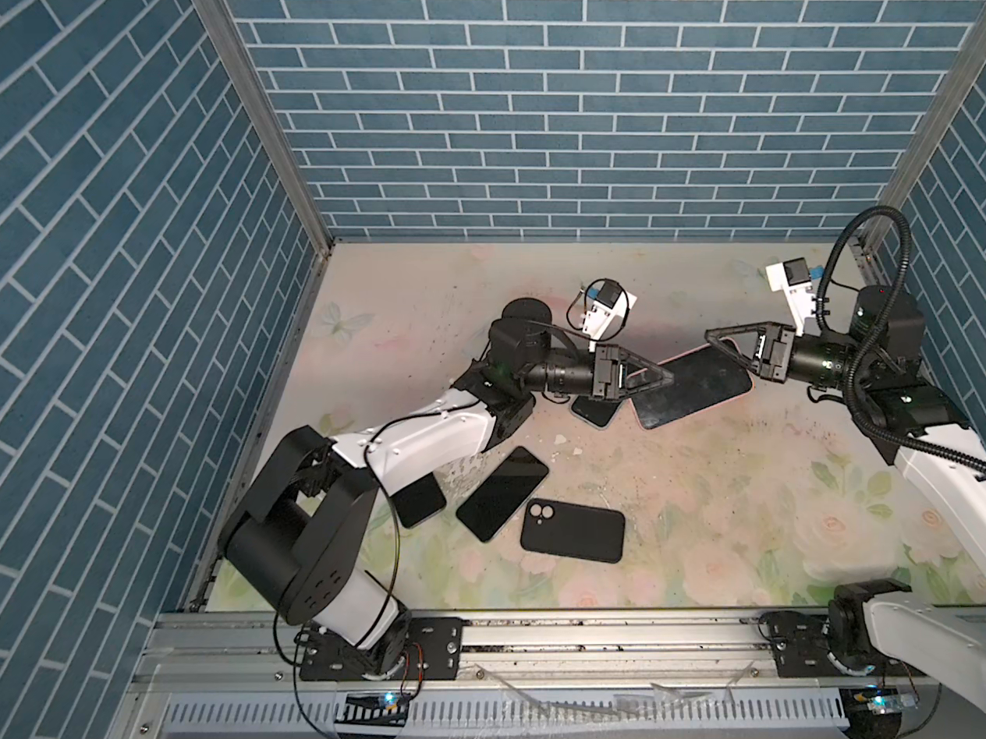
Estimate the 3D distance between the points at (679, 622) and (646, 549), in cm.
10.1
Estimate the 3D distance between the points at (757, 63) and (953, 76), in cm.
33.3
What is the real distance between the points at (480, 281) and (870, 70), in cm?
80.8
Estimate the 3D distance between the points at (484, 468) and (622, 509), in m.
0.225
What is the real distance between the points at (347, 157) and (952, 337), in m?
1.167
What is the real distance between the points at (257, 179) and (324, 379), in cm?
38.2
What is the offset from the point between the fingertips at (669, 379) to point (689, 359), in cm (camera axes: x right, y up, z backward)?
2.6, 2.3, -0.7
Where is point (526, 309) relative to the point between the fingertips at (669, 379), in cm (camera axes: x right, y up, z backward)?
-17.2, 8.8, 6.4
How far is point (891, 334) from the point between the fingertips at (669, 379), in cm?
25.2
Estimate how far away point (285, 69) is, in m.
0.969
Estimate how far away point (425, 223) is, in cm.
124.1
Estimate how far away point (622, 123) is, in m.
1.048
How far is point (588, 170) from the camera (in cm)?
112.8
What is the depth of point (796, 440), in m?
0.949
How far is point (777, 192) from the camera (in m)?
1.182
